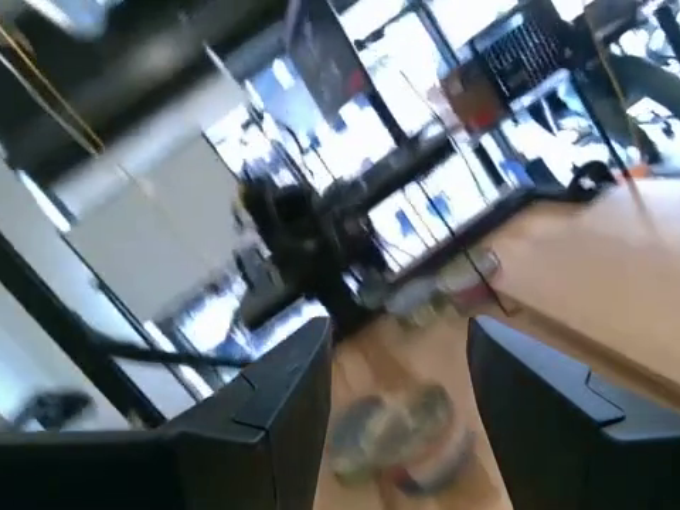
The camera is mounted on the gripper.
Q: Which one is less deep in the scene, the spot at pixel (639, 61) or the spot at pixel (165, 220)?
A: the spot at pixel (639, 61)
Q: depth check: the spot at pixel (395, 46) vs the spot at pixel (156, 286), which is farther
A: the spot at pixel (156, 286)
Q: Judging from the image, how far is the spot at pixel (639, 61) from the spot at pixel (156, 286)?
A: approx. 322 centimetres
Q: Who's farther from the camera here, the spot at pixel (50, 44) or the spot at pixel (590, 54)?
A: the spot at pixel (50, 44)
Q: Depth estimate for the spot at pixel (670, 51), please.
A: approx. 246 centimetres
